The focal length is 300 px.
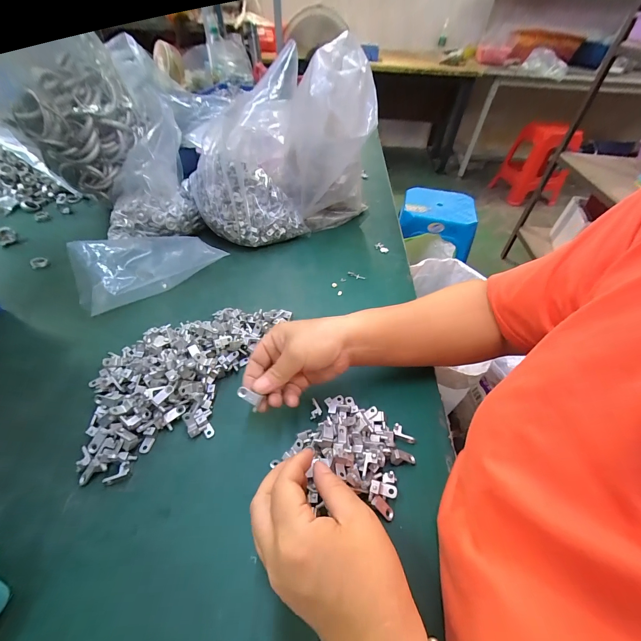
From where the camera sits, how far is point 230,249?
54.8cm

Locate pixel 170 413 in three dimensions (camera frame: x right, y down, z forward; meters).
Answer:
(-0.157, 0.098, 0.311)

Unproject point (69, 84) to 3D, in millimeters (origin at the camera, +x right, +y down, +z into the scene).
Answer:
(-410, -385, 485)

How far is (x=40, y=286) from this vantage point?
0.460 m

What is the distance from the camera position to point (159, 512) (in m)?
0.263

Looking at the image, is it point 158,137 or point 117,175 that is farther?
point 117,175

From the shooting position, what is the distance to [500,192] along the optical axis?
201.8 cm

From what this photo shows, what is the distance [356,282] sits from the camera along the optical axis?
485mm

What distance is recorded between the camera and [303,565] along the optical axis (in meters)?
0.159

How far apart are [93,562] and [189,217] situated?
48.8cm

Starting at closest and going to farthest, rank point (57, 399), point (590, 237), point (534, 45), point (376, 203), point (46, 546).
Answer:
1. point (590, 237)
2. point (46, 546)
3. point (57, 399)
4. point (376, 203)
5. point (534, 45)

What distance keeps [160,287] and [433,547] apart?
45.1 centimetres

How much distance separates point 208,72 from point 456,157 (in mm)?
1704

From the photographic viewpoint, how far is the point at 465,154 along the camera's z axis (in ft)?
7.009

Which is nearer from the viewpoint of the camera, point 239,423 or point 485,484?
point 485,484

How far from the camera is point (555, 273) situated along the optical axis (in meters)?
0.236

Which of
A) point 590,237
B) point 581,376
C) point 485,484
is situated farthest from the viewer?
point 590,237

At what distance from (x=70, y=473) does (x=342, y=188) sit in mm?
545

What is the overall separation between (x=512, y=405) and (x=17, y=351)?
0.557 m

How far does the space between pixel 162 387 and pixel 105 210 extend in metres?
0.509

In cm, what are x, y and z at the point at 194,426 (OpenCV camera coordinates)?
(-12.9, 10.9, 30.4)

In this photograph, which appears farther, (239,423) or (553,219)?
(553,219)

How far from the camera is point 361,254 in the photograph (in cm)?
53.6
